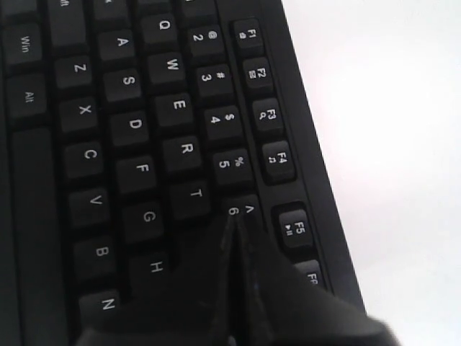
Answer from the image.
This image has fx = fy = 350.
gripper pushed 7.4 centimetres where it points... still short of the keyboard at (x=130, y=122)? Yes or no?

No.

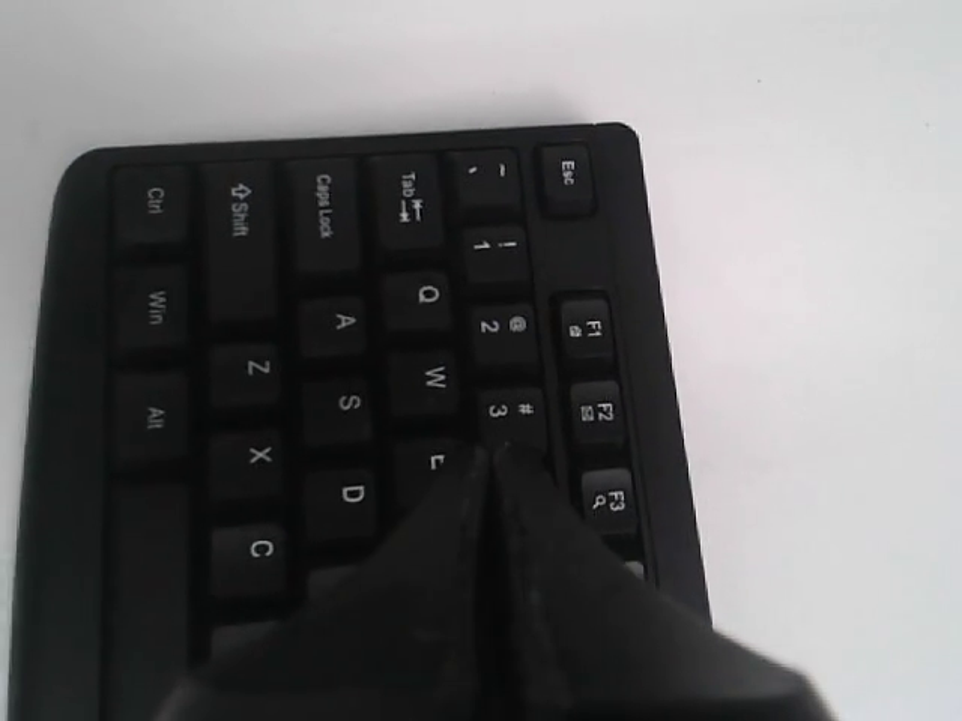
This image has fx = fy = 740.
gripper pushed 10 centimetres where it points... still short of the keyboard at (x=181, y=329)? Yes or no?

No.

